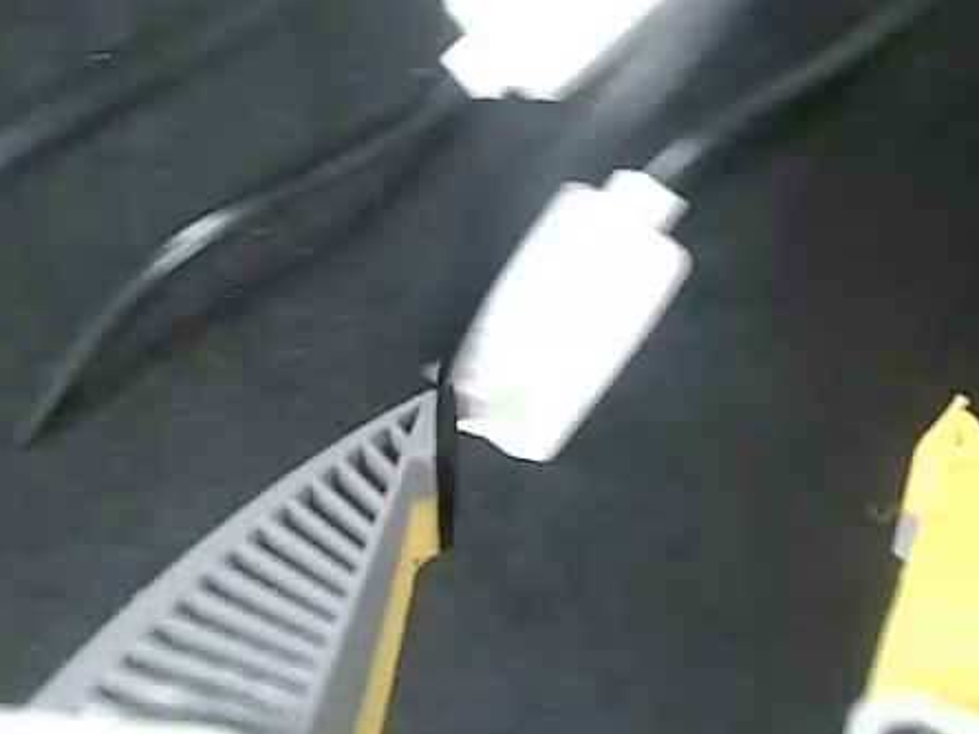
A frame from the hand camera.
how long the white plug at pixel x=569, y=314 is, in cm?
5.9 cm

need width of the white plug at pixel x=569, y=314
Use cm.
3.0 cm

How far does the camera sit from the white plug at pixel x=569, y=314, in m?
0.182 m

